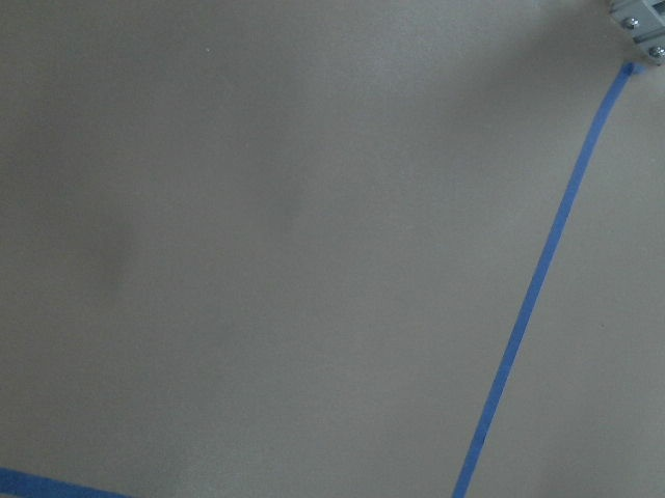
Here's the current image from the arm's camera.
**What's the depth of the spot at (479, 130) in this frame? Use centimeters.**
About 28.9cm

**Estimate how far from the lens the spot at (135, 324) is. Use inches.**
About 8.6in

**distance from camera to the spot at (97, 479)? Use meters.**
About 0.215m

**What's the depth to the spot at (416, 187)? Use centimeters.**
About 27.3cm

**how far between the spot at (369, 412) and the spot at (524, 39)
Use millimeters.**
About 244mm

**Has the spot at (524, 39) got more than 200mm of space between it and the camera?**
Yes

